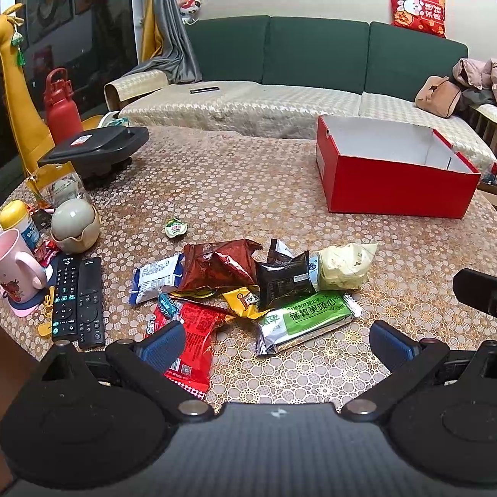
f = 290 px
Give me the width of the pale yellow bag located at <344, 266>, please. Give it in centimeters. 5.9 cm
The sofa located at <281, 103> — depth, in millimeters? 1137 mm
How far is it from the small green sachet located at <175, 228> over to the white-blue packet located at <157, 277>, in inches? 4.2 in
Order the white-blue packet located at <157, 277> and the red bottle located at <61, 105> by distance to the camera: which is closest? The white-blue packet
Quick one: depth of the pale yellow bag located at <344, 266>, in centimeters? 30.9 cm
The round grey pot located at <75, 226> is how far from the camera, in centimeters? 36.2 cm
